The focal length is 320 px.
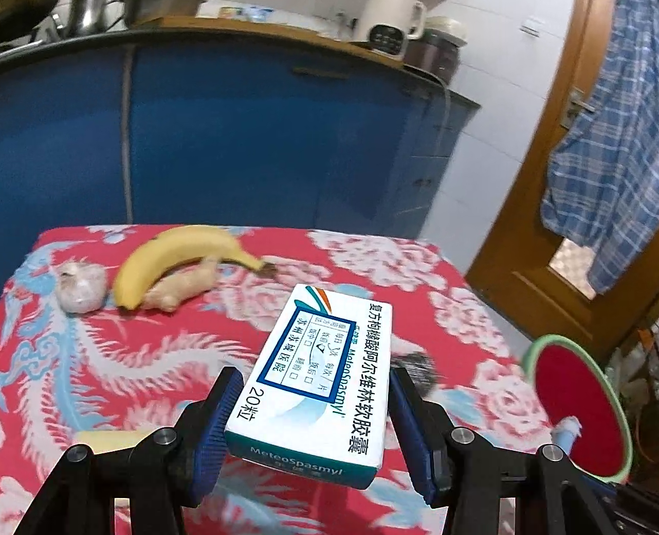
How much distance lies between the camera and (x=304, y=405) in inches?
3.68

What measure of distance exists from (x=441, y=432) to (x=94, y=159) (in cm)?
50.7

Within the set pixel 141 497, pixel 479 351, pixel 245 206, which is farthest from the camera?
pixel 245 206

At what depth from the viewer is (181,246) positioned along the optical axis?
0.285 metres

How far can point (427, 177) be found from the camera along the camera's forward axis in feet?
3.906

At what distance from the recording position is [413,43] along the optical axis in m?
0.961

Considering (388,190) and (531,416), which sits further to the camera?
(388,190)

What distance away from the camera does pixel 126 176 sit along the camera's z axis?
41.2 centimetres

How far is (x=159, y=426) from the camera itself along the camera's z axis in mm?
171

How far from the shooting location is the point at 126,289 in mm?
228

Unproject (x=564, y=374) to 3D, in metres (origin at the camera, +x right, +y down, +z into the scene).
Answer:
(0.388, 0.165, 0.394)

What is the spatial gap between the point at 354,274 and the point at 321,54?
1.513 feet

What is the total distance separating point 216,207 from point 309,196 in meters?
0.256

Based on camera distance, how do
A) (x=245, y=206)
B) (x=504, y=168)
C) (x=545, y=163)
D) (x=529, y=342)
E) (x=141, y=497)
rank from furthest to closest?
(x=529, y=342) → (x=504, y=168) → (x=545, y=163) → (x=245, y=206) → (x=141, y=497)

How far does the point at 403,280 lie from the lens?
14.54 inches

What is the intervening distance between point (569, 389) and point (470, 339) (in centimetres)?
28.8

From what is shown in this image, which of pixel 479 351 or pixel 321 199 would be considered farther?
pixel 321 199

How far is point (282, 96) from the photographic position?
0.531 meters

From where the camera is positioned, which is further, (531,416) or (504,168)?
(504,168)

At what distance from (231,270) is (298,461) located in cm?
25.5

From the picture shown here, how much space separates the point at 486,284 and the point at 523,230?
31.4 cm

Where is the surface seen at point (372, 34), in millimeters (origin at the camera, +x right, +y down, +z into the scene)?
(131, -677, 730)

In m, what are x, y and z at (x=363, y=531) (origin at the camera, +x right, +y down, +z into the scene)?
(0.023, 0.163, 0.147)
